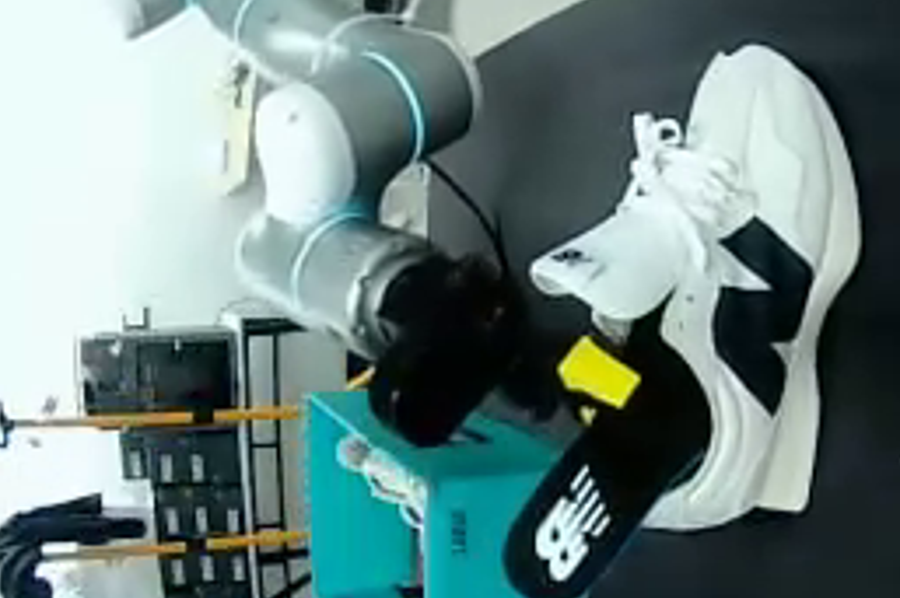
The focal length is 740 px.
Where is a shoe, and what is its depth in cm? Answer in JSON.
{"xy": [733, 232], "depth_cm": 38.8}
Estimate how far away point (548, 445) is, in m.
0.675
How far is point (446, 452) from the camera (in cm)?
63.2
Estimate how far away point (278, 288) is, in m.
0.548
